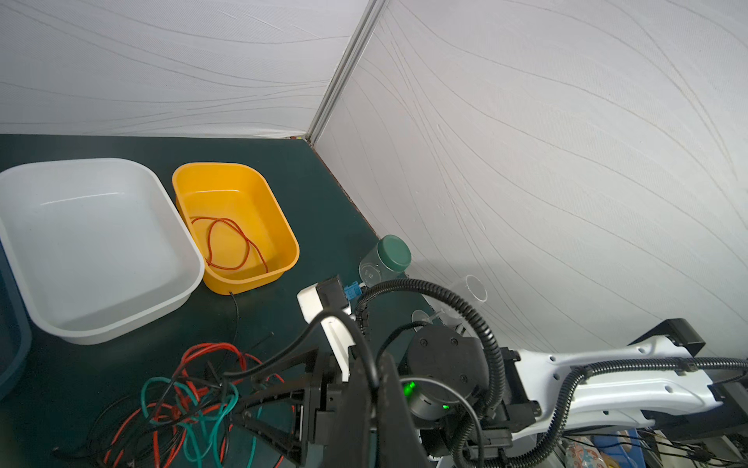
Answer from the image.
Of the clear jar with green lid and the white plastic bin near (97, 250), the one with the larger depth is the clear jar with green lid.
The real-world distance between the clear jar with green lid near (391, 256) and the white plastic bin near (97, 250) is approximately 0.475 metres.
